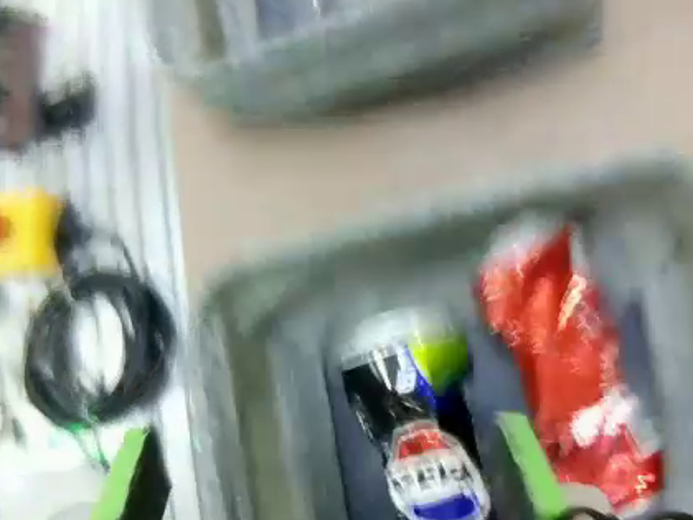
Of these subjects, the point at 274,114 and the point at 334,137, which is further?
the point at 334,137

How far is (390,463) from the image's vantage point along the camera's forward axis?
23.7 cm

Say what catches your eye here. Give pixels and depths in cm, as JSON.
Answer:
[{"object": "dark can", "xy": [424, 472], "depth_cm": 22.8}, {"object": "red can", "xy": [571, 364], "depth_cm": 20.6}]

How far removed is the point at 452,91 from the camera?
0.308 metres

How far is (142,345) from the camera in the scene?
0.478 m

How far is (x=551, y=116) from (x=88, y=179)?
1.444 ft

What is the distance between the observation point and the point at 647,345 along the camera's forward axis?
255 millimetres

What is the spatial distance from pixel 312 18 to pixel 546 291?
0.208 m

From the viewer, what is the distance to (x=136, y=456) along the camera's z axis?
12.1 cm

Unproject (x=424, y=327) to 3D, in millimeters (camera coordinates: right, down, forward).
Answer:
(33, 28, 244)

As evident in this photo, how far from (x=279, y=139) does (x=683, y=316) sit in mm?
232

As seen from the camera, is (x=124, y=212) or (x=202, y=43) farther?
(x=124, y=212)

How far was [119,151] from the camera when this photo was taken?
21.23 inches

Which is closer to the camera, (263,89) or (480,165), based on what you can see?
(263,89)

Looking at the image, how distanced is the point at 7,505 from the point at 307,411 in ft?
0.871

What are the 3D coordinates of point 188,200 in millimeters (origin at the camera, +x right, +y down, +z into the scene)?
(-94, -36, 346)

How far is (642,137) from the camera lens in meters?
0.277

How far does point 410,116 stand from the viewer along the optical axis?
31.4cm
